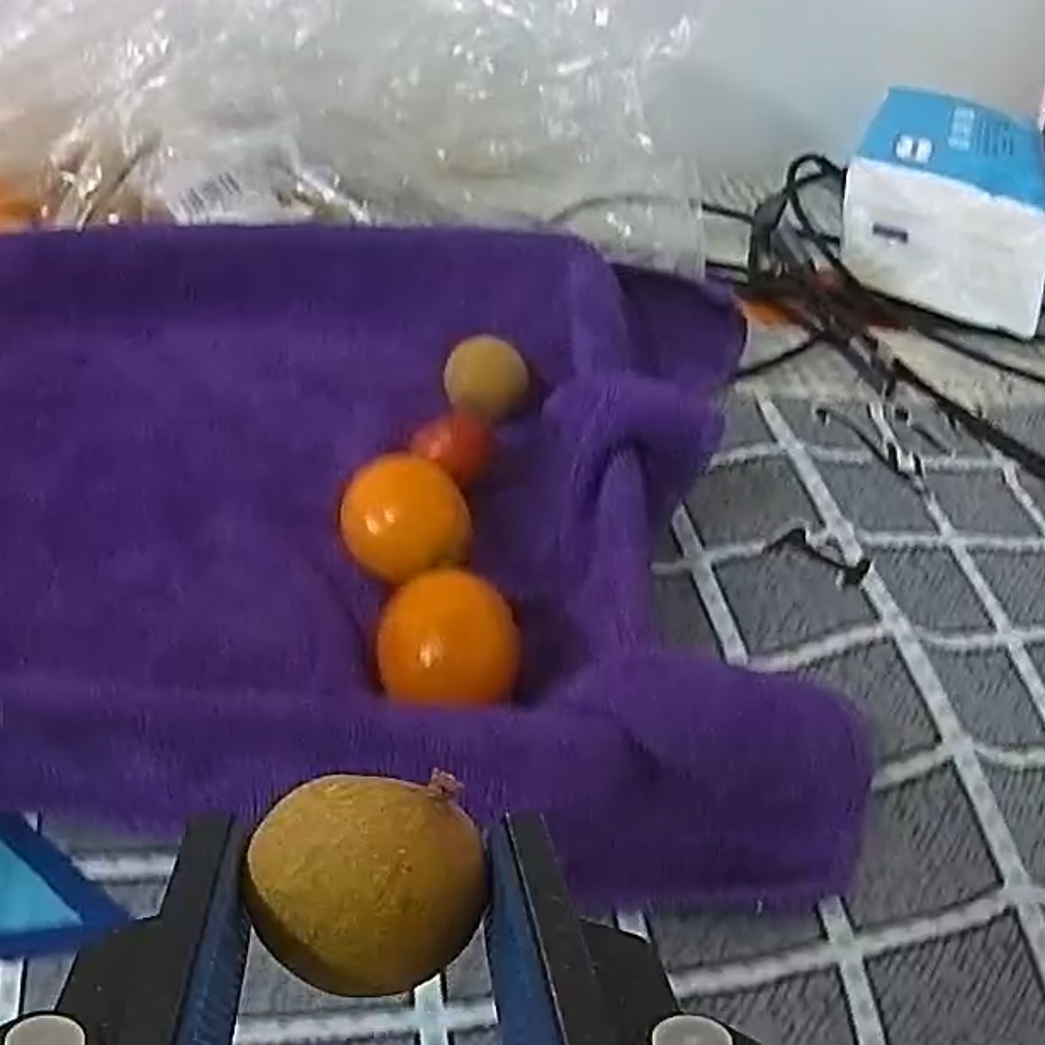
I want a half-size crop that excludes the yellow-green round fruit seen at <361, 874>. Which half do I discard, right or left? Left.
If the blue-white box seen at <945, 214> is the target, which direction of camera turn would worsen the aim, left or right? Left.
